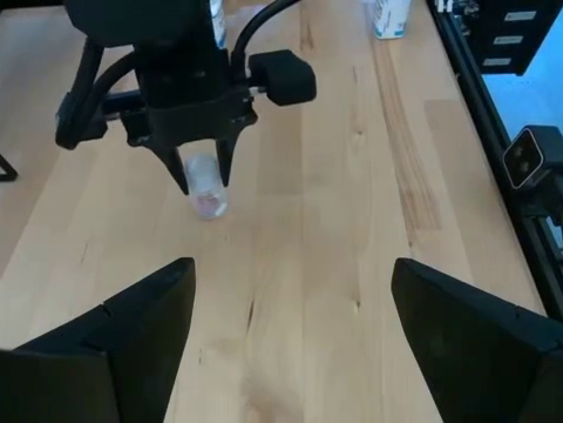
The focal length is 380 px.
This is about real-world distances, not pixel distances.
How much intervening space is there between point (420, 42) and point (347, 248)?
0.342 metres

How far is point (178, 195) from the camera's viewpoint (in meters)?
0.388

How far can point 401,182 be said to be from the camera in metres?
0.387

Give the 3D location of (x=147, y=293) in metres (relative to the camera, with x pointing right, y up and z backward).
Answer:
(-0.030, -0.018, -0.081)

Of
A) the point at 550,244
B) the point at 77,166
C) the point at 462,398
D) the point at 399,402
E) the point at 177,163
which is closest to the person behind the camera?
the point at 462,398

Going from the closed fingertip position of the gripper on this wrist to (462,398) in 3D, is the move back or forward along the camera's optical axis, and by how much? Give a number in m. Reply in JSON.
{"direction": "back", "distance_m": 0.033}

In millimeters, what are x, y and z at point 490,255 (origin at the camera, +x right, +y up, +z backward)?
(180, -38, -338)

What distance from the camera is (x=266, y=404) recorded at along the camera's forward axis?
0.273 metres

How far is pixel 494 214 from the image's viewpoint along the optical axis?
363 millimetres

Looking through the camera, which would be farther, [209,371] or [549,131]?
[549,131]

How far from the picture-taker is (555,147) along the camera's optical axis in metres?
0.334

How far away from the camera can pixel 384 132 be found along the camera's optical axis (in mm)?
429

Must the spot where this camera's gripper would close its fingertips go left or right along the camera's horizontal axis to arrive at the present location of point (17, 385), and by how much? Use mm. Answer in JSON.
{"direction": "left", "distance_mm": 34}

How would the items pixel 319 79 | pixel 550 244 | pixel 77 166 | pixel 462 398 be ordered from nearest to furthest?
pixel 462 398 → pixel 550 244 → pixel 77 166 → pixel 319 79

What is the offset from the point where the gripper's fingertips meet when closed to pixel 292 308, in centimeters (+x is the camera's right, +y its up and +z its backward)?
(0.6, -6.0, -20.5)

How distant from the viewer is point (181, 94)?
0.216 m

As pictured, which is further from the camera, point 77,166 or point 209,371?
point 77,166

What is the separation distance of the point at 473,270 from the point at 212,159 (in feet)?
0.795

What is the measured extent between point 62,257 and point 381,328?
296mm

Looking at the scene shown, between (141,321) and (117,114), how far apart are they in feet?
0.754

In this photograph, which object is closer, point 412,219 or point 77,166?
point 412,219

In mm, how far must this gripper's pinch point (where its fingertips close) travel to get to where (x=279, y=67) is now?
207

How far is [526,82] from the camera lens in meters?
1.535

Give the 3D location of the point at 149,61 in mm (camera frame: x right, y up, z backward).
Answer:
(-79, 89, -221)

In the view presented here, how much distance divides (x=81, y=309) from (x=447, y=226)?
1.102 ft

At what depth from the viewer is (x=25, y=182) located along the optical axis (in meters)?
0.406

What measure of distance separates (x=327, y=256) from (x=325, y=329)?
0.066 m
